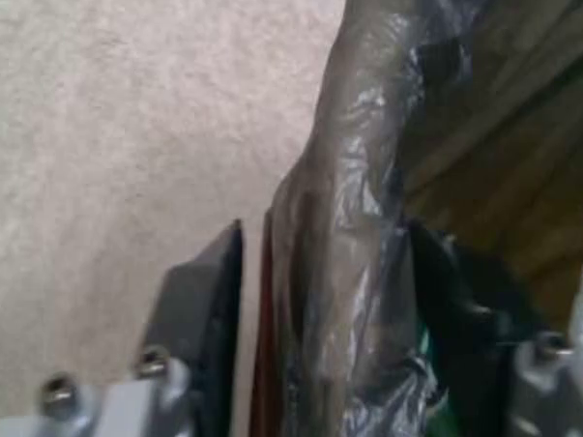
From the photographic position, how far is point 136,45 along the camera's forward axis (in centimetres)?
35.4

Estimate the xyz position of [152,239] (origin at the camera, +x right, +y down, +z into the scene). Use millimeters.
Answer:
(-97, 11, 325)

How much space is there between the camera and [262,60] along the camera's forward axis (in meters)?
0.381

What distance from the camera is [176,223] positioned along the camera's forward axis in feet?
1.090

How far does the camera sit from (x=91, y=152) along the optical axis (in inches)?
12.90

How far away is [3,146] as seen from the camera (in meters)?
0.313

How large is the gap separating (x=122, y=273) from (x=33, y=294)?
55 mm

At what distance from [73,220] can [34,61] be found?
0.306 feet

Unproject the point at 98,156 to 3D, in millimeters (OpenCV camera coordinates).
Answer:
(-135, -33, 328)

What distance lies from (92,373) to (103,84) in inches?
6.07

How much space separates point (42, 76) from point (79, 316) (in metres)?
0.132

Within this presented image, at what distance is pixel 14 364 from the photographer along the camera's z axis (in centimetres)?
28.4

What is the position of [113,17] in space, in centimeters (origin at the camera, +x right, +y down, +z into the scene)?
(-13.4, -11.3, 35.5)

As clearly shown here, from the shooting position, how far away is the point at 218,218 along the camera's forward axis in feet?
1.119

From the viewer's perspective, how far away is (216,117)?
359mm

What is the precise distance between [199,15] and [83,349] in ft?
0.682

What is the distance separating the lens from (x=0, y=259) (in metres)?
0.296

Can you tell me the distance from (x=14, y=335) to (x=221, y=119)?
7.03 inches
